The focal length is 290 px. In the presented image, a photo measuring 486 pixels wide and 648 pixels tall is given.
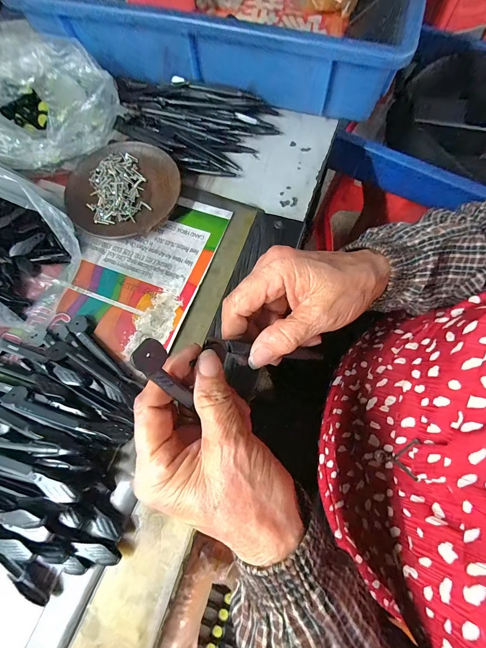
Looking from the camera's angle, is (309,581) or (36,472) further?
(36,472)

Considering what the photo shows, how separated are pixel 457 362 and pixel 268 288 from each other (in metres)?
0.142

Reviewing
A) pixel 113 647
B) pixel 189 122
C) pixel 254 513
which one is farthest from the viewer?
pixel 189 122

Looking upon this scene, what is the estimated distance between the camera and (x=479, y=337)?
0.194 meters

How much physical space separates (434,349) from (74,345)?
0.294 metres

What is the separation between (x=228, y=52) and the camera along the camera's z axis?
0.994ft

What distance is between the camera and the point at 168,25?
0.296 metres

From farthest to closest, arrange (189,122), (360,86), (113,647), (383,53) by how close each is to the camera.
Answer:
1. (189,122)
2. (360,86)
3. (383,53)
4. (113,647)

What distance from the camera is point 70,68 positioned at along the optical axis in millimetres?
305

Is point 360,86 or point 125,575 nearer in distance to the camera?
point 125,575

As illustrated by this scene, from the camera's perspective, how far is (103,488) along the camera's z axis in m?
0.209

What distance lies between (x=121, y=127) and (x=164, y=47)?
0.312 feet

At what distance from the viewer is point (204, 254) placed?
28.1cm

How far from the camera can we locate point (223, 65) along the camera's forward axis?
31.7 cm

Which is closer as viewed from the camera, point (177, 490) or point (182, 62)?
point (177, 490)

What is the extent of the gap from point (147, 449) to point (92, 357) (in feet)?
0.421

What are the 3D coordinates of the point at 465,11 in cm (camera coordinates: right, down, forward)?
(86.4, -121.3, 112.8)

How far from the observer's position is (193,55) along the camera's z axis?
1.041 feet

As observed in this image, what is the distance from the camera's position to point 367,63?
0.878 ft

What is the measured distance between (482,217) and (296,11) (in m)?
0.406

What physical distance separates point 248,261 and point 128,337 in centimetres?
12.8

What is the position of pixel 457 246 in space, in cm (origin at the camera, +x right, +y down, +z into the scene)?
(17.5, -6.3, 23.8)

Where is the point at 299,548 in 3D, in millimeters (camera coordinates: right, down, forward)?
(28, 111, 144)
